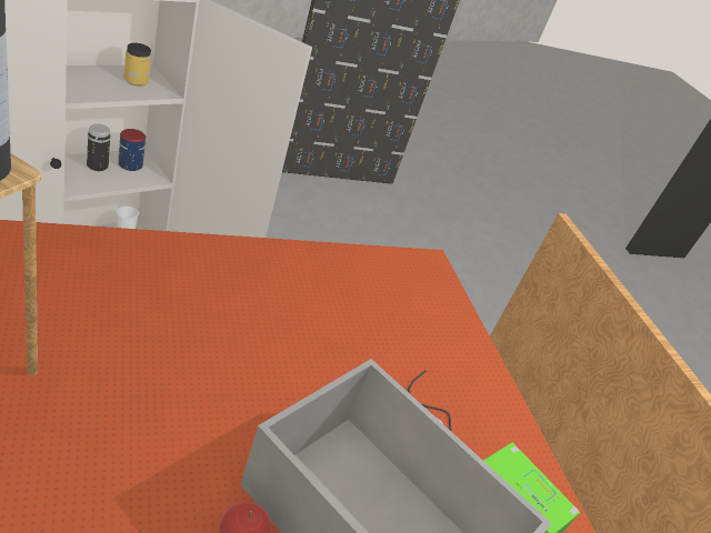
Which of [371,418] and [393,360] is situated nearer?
[371,418]

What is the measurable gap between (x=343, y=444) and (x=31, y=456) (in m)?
0.39

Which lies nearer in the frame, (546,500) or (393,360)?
(546,500)

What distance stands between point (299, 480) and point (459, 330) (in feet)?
1.75

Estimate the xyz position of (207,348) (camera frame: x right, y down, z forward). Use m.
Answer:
(-0.222, 0.122, 1.001)

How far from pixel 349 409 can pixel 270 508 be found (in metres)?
0.19

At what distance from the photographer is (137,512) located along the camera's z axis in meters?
0.78

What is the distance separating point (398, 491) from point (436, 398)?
0.645ft

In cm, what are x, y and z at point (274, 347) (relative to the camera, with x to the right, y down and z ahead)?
(-12.6, 12.6, 104.1)

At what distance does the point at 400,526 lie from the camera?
85.3cm

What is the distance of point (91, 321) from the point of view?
0.98 m

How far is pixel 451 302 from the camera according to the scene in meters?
1.26

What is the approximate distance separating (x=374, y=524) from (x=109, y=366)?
0.42 m

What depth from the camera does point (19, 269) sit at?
1.02 metres

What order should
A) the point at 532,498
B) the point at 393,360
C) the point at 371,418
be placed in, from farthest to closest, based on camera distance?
the point at 393,360 → the point at 371,418 → the point at 532,498

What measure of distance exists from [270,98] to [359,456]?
1.14m

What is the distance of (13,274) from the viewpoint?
1.01 metres

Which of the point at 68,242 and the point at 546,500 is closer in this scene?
the point at 546,500

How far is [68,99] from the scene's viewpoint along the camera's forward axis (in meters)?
1.72

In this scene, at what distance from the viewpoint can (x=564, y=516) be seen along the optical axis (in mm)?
860

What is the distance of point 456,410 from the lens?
1044 millimetres

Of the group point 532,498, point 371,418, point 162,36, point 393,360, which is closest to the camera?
point 532,498

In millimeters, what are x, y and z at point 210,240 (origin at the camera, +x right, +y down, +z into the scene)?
(-261, -47, 1202)
